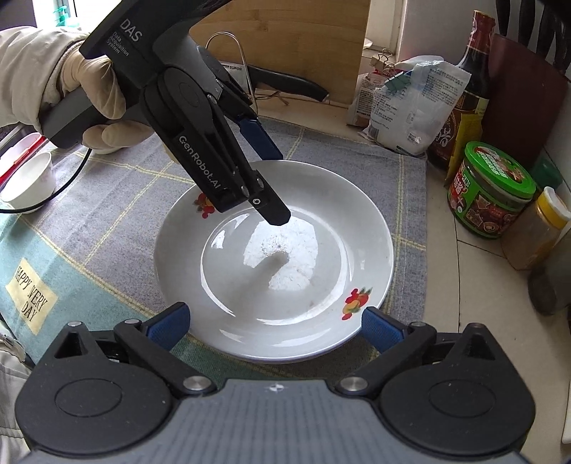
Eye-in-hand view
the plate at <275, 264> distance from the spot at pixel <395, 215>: 15.2 cm
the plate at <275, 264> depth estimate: 19.6 cm
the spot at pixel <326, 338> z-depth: 14.3 cm
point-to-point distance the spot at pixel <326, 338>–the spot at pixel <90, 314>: 21.2 cm
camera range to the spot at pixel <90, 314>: 19.9 cm
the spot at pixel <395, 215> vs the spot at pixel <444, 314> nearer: The spot at pixel <444, 314>
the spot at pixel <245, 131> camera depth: 22.4 cm
